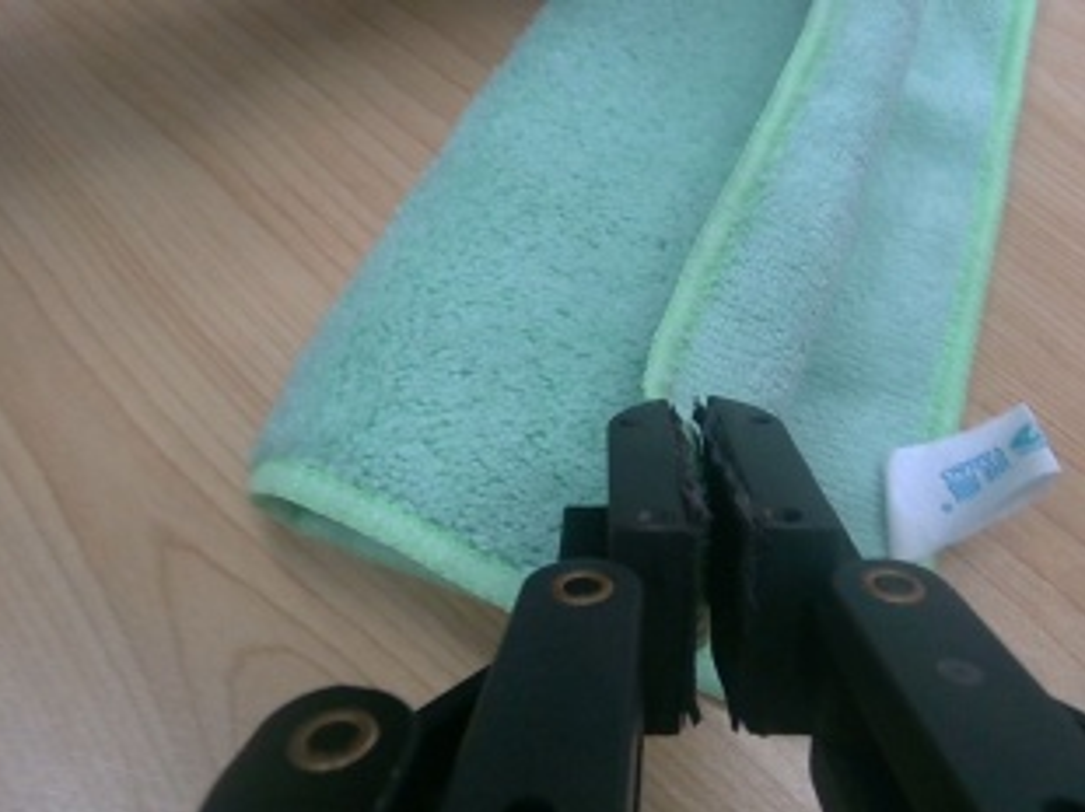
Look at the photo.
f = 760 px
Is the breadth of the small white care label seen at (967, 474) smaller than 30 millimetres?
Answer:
yes
